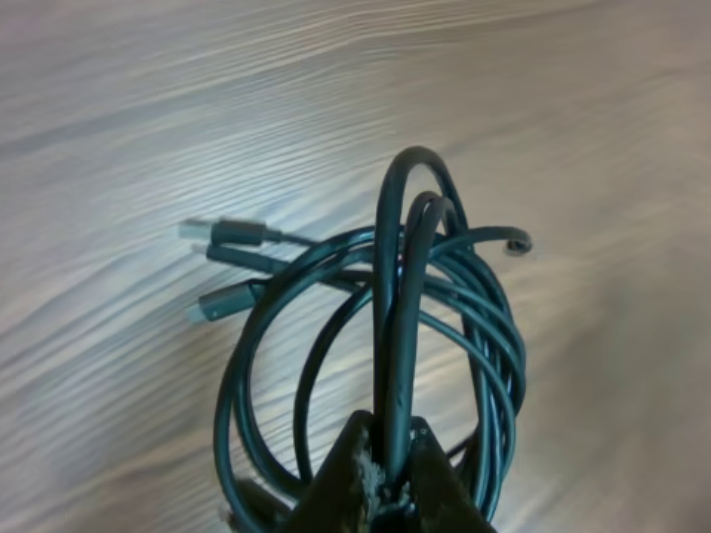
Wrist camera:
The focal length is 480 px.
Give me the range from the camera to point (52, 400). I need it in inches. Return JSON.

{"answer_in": 11.8}

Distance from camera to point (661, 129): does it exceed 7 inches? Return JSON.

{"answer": true}

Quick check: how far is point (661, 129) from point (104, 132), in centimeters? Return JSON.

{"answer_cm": 49.0}

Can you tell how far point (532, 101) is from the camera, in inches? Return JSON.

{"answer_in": 16.6}

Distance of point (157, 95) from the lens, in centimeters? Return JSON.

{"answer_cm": 34.3}

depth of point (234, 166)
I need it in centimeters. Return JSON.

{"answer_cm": 34.8}

